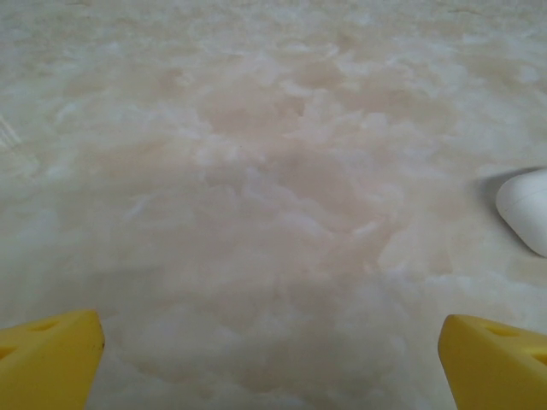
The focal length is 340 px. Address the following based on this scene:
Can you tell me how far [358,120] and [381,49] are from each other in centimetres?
9.5

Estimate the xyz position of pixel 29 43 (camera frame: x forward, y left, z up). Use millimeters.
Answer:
(282, 202, 139)

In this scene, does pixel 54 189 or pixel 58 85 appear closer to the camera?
pixel 54 189

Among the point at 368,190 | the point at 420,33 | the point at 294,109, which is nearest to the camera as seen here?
the point at 368,190

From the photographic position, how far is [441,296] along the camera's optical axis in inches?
5.75

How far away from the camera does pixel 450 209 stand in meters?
0.174

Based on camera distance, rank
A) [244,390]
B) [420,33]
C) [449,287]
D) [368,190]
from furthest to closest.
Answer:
[420,33] → [368,190] → [449,287] → [244,390]

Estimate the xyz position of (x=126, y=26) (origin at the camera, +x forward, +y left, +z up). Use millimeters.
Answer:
(298, 126, 163)

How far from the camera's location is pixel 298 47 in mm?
273

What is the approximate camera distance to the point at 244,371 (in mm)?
129

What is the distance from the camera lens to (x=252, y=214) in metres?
0.174

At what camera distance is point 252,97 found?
23.3 centimetres

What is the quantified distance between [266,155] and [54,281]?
0.126 metres

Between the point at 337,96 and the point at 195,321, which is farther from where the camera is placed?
the point at 337,96

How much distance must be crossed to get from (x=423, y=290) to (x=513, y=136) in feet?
0.430

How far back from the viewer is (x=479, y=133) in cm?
20.9

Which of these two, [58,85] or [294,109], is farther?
[58,85]

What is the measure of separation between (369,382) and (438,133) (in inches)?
6.12

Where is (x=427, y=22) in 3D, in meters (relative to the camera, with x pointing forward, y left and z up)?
(0.297, -0.143, 0.166)

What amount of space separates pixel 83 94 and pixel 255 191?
15.5cm

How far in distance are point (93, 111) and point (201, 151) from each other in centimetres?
8.8

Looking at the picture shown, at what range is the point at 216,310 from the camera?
14.4 centimetres

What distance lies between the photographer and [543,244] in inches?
5.88
